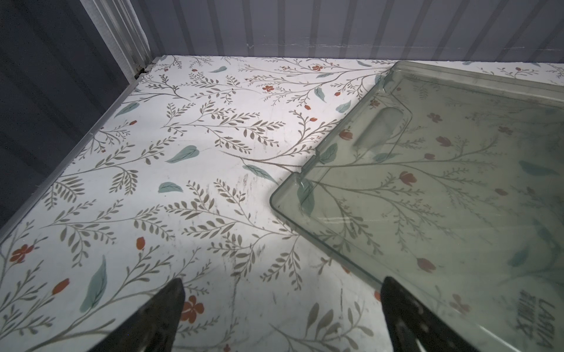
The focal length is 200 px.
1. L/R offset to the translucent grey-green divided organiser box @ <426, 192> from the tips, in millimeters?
Roughly 132 millimeters to the right for the translucent grey-green divided organiser box @ <426, 192>.
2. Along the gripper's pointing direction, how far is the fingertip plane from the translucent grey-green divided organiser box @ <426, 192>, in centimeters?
9.0 centimeters along the approach axis.
